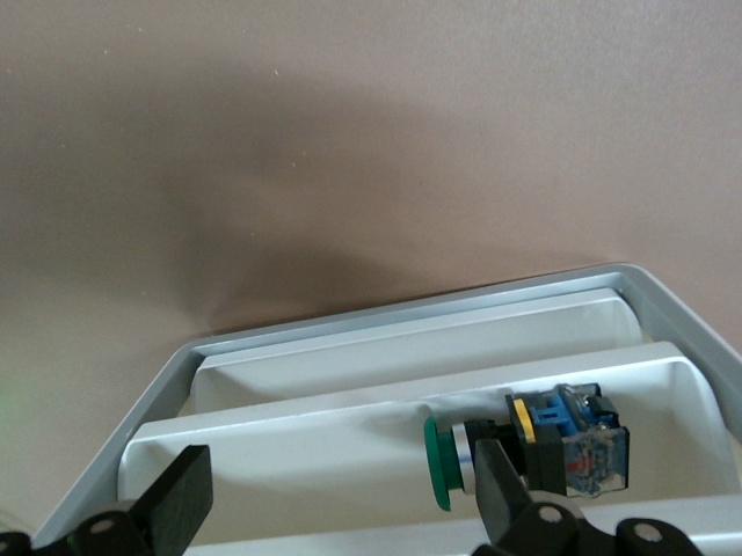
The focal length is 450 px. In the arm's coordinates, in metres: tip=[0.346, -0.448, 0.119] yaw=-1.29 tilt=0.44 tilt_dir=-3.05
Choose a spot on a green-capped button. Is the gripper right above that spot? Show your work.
Green-capped button: pixel (532, 446)
Where the gripper would land: (374, 282)
Error right in the image ≈ 0.068 m
Error up in the image ≈ -0.001 m
Image right, in the arm's axes = (cos(yaw), sin(yaw)) = (cos(-1.29), sin(-1.29)) = (0.277, -0.961)
Image up, in the arm's axes = (-sin(yaw), cos(yaw)) = (0.961, 0.277)
Move = error right × image right + error up × image up = 0.068 × (0.277, -0.961) + (-0.001) × (0.961, 0.277) = (0.018, -0.066) m
Goal = tip + move = (0.346, -0.448) + (0.018, -0.066) = (0.364, -0.514) m
Length of the move = √(0.018² + (-0.066)²) = 0.068 m
Lined up (within 0.02 m)? 0.068 ≥ 0.02, so no
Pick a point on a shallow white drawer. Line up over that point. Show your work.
Shallow white drawer: pixel (348, 452)
Where the gripper would land: (374, 282)
Error right in the image ≈ -0.005 m
Error up in the image ≈ -0.035 m
Image right, in the arm's axes = (cos(yaw), sin(yaw)) = (cos(-1.29), sin(-1.29)) = (0.277, -0.961)
Image up, in the arm's axes = (-sin(yaw), cos(yaw)) = (0.961, 0.277)
Move = error right × image right + error up × image up = -0.005 × (0.277, -0.961) + (-0.035) × (0.961, 0.277) = (-0.035, -0.005) m
Goal = tip + move = (0.346, -0.448) + (-0.035, -0.005) = (0.311, -0.453) m
Length of the move = √((-0.035)² + (-0.005)²) = 0.035 m
Lined up before the move (within 0.02 m)? 0.035 ≥ 0.02, so no
